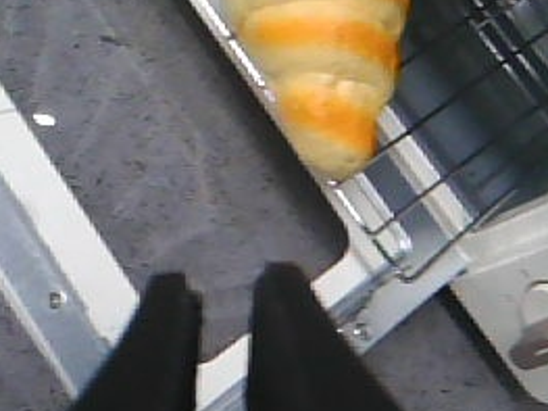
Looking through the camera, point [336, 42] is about 35 cm away.
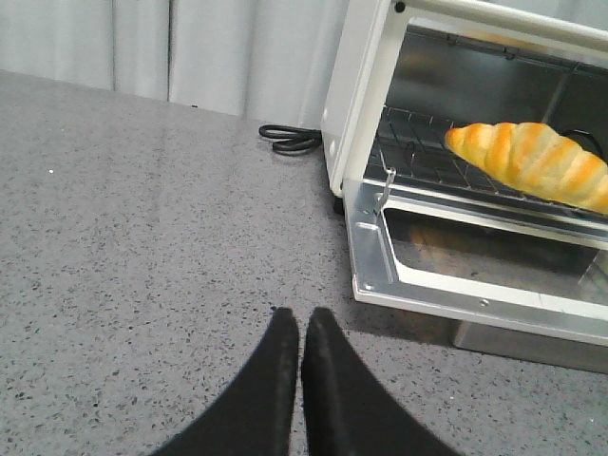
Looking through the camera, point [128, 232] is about 36 cm away.
